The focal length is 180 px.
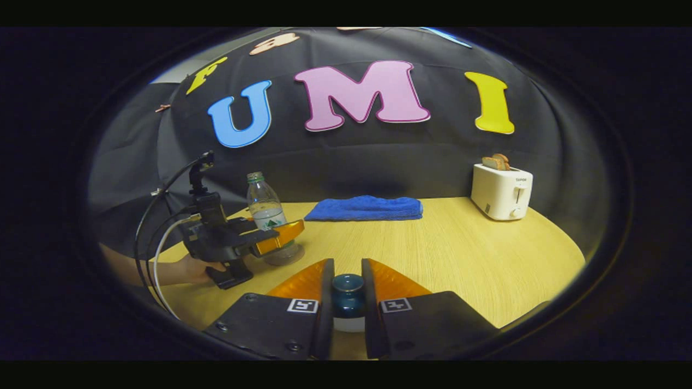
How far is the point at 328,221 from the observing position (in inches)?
21.27

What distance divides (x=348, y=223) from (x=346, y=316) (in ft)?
1.399

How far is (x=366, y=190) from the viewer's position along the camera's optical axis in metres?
0.618

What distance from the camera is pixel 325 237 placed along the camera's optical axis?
1.461ft

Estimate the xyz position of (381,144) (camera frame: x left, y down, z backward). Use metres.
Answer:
(-0.112, -0.181, -0.524)

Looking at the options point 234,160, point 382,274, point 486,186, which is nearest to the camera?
point 382,274

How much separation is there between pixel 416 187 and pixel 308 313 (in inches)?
23.20

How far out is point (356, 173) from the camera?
59.0cm

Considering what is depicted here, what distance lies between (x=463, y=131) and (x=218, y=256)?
0.698 m

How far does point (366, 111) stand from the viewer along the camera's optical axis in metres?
0.479

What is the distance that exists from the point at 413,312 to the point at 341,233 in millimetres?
405

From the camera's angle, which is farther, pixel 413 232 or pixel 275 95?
pixel 275 95

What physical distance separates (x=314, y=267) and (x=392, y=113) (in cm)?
51.7

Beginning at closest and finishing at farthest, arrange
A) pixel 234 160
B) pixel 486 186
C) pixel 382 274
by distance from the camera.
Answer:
pixel 382 274 < pixel 486 186 < pixel 234 160

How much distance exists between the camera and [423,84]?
400 millimetres

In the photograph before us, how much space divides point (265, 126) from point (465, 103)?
0.695 m

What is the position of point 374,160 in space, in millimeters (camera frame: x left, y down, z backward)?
(-94, -125, -556)

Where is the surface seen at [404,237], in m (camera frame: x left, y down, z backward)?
(-0.141, 0.119, -0.395)

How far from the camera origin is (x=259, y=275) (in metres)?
0.299

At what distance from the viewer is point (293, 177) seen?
0.638 m

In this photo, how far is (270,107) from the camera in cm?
51.3

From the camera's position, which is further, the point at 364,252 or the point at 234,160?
the point at 234,160

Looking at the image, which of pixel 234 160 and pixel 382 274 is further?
pixel 234 160
